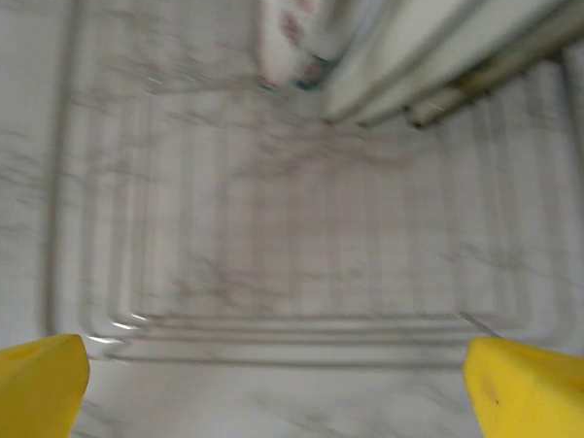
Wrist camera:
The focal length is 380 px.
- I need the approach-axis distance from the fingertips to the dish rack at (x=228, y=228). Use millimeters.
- Approximately 228 mm
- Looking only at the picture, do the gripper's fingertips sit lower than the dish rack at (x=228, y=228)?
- Yes
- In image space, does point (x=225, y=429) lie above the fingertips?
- No
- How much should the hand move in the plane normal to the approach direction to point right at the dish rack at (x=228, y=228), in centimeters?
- Left 4.2 cm, down 8.5 cm
